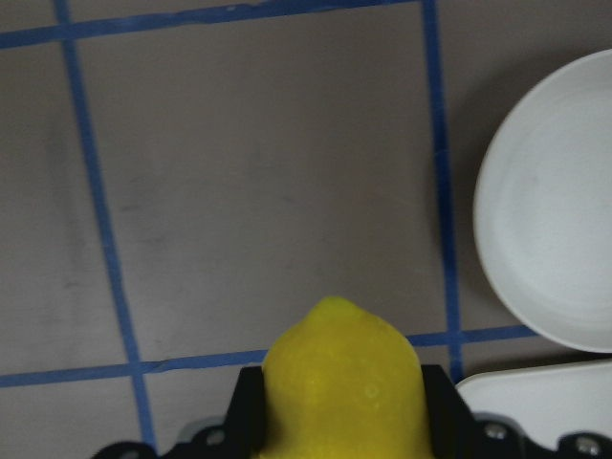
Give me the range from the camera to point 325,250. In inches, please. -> 12.4 inches.
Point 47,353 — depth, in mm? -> 328 millimetres.
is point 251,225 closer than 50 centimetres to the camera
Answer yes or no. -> Yes.
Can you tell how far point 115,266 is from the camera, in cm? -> 31.6 centimetres.
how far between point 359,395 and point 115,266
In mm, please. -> 240 millimetres.
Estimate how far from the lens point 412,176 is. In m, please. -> 0.304 metres.
